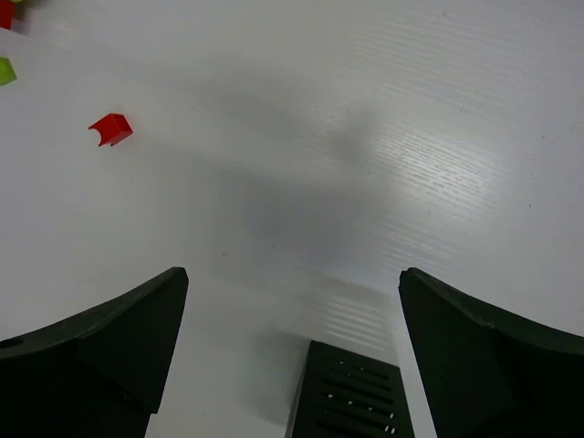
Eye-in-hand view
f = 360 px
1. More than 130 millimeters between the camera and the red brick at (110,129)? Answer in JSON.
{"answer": true}
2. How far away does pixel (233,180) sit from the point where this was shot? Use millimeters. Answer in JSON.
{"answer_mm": 273}
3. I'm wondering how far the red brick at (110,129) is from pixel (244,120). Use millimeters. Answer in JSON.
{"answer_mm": 99}
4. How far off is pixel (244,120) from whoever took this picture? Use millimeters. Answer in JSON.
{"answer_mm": 263}
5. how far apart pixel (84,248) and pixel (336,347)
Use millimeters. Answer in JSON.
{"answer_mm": 228}
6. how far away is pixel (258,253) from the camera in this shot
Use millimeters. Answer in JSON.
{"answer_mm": 283}
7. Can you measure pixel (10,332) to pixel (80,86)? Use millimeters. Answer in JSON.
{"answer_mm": 241}
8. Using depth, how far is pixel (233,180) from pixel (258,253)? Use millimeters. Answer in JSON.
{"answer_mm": 60}
